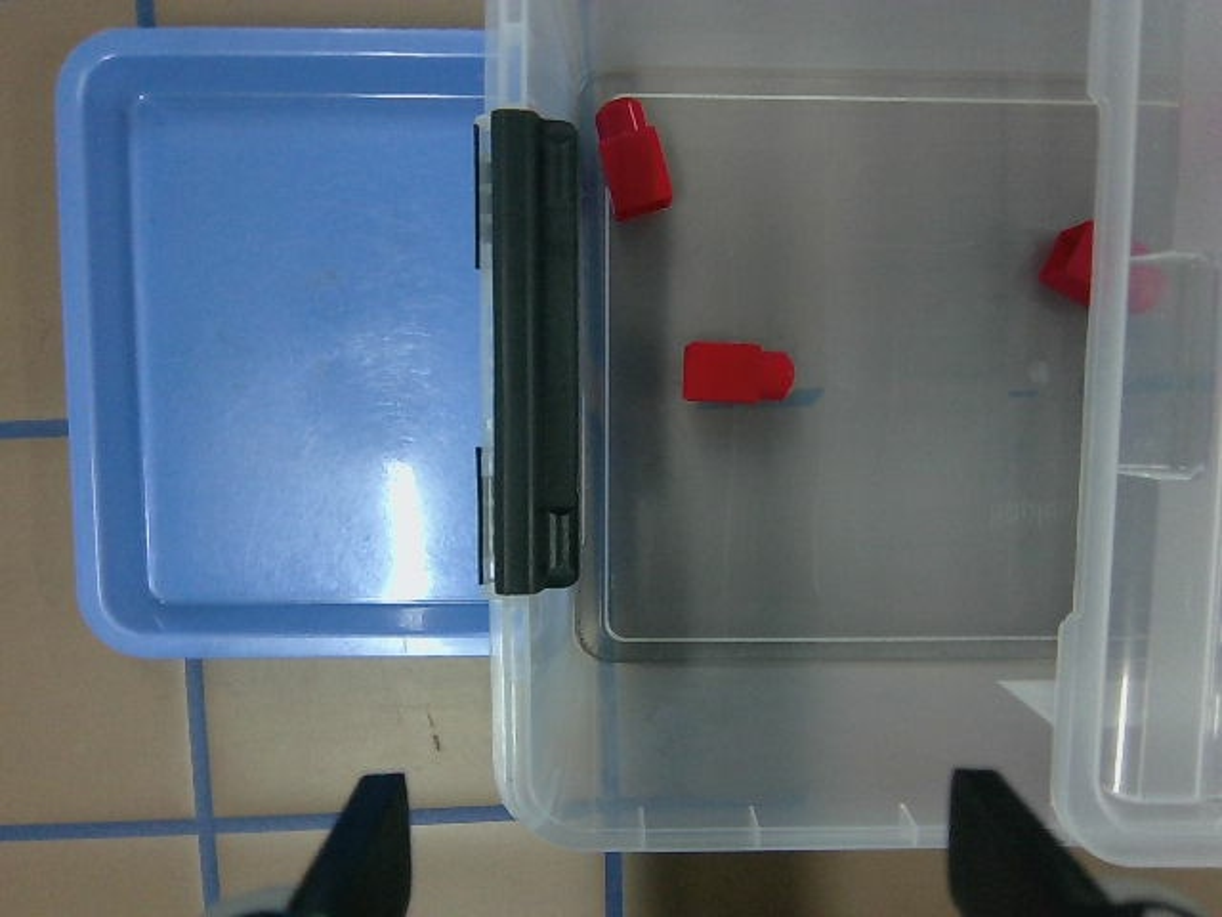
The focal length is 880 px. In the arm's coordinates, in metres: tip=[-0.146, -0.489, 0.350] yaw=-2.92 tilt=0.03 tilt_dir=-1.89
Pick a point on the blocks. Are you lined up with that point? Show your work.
Blocks: at (737, 371)
Spot straight below the gripper: (627, 517)
Offset right in the picture ≈ 0.057 m
Offset up in the picture ≈ 0.081 m
Picture right, in the arm's axes = (cos(yaw), sin(yaw)) = (cos(-2.92), sin(-2.92)) = (-0.976, -0.220)
Picture up, in the arm's axes = (-sin(yaw), cos(yaw)) = (0.220, -0.976)
Move = offset right · picture right + offset up · picture up = 0.057 · (-0.976, -0.220) + 0.081 · (0.220, -0.976) = (-0.038, -0.092) m
Target = tip + move = (-0.146, -0.489) + (-0.038, -0.092) = (-0.184, -0.581) m
Distance to move = √((-0.038)² + (-0.092)²) = 0.100 m
Lined up (within 0.02 m)? 0.100 ≥ 0.02, so no
